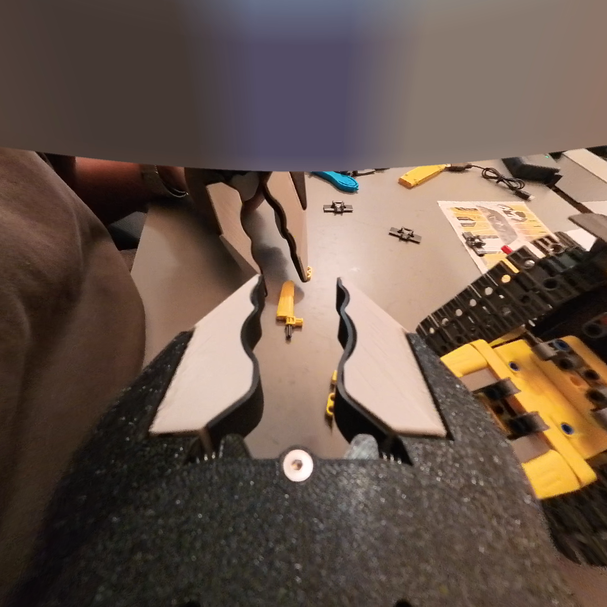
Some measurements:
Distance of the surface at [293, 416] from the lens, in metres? It's 0.186 metres away.
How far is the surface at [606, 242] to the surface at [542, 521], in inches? It comes to 5.1 inches.
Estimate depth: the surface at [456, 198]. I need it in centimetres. The surface at [456, 198] sits about 36.4 centimetres away.
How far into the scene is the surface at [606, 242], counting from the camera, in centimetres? 11.4 centimetres, roughly.
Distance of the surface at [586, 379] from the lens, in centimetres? 12.4 centimetres from the camera.
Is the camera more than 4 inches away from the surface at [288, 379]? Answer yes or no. Yes
